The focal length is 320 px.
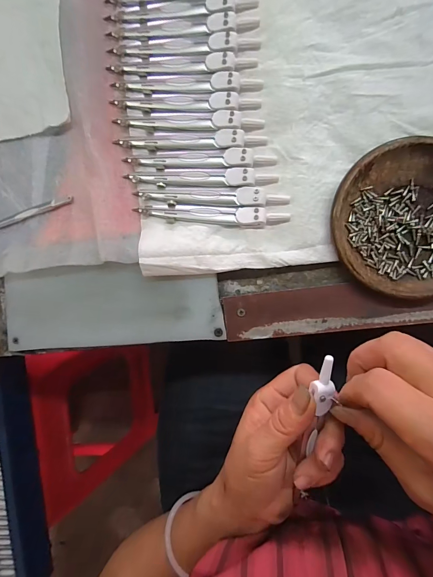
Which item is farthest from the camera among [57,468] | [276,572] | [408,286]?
[57,468]

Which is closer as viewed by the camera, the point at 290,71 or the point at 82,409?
the point at 290,71

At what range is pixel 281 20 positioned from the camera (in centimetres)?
25.7

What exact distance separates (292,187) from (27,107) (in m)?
0.245

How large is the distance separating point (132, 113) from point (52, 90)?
2.91 inches

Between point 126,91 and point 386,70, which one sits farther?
point 126,91

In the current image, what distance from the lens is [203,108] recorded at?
266 millimetres

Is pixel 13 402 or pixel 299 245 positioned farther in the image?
pixel 13 402

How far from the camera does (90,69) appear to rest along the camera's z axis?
0.903ft

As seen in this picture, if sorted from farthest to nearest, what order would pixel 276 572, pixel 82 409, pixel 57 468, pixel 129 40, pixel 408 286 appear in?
1. pixel 82 409
2. pixel 57 468
3. pixel 129 40
4. pixel 408 286
5. pixel 276 572

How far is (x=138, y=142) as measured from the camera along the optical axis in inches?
10.90

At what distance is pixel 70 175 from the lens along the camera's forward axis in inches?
11.27

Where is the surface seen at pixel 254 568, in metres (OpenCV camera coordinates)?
(0.025, 0.182, 0.208)

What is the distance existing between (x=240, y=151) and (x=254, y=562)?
0.294 meters

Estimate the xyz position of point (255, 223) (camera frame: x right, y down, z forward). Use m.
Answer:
(0.031, -0.052, 0.256)

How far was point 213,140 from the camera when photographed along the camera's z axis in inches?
10.34

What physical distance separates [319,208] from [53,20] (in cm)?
28.2

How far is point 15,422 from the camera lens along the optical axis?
44.9cm

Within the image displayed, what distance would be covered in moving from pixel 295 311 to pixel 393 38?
0.222 metres

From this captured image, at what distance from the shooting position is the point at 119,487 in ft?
4.080

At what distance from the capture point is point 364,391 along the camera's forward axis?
0.168 meters

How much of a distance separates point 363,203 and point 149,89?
20.3cm

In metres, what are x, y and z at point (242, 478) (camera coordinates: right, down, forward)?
(0.018, 0.130, 0.218)
